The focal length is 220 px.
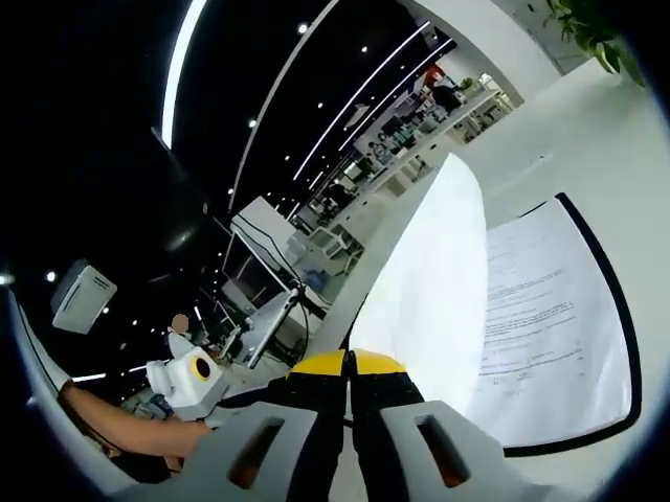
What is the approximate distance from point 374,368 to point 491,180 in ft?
1.722

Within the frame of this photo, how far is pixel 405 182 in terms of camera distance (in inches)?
127.68

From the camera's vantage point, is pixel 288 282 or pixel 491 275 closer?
pixel 491 275

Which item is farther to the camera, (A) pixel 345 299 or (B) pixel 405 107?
(B) pixel 405 107

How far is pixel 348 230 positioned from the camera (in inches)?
120.00

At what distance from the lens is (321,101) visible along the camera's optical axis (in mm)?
3534

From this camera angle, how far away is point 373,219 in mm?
2701

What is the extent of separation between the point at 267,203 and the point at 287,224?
0.719 meters

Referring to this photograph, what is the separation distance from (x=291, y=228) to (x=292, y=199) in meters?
1.218

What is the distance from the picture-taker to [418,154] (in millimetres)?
2085

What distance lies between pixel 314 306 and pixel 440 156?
202.7cm

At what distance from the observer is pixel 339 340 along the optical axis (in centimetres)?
48.1

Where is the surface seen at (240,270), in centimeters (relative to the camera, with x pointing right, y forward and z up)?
(-35.2, 69.4, -4.9)

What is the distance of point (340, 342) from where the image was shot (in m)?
0.469

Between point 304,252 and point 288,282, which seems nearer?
point 288,282

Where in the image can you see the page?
[429,272]

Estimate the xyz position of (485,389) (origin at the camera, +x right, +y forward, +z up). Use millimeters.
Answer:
(127, 141, -120)

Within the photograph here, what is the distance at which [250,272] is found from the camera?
2.151 feet
